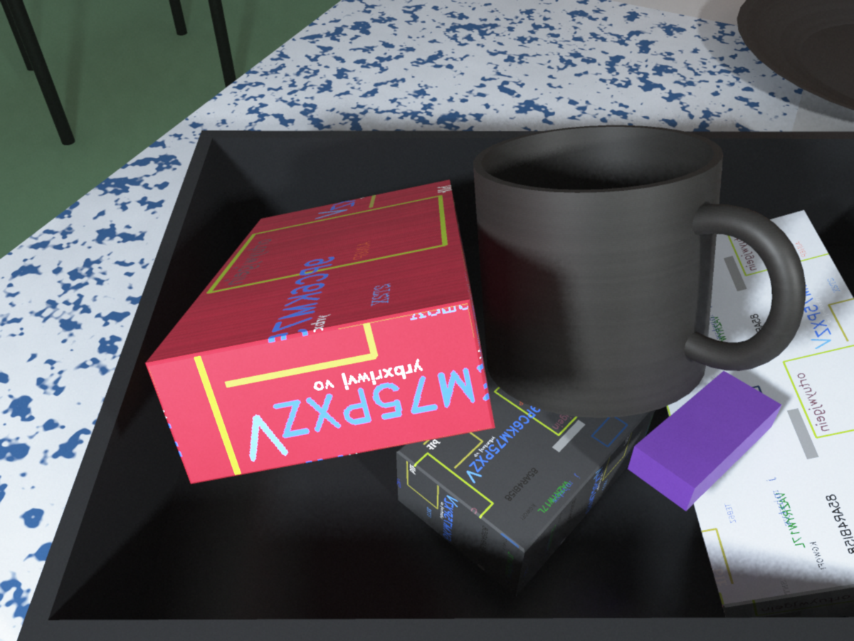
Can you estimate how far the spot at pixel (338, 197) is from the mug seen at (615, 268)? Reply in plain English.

Roughly 20.3 cm.

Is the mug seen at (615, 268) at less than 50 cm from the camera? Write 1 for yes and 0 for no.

1

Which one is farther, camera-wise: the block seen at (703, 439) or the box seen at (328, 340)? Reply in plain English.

My answer is the block.

